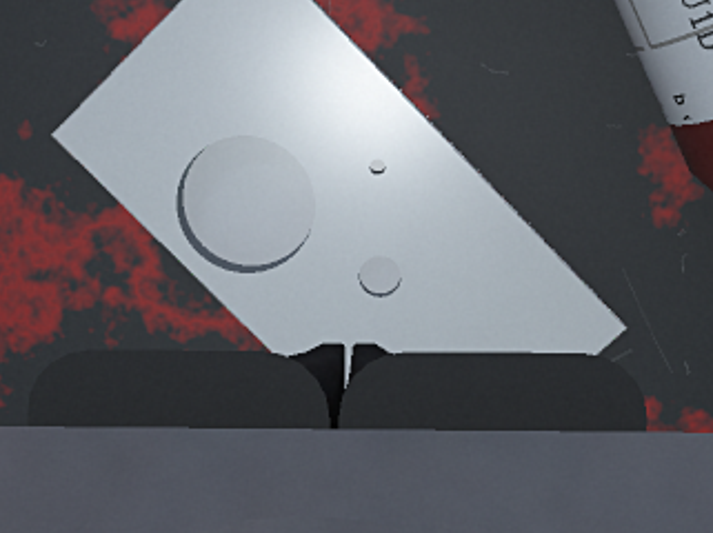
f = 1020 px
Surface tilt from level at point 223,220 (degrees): 0 deg
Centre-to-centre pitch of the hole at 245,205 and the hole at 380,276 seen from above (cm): 4 centimeters
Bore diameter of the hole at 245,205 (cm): 4 centimeters
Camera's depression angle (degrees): 77 deg
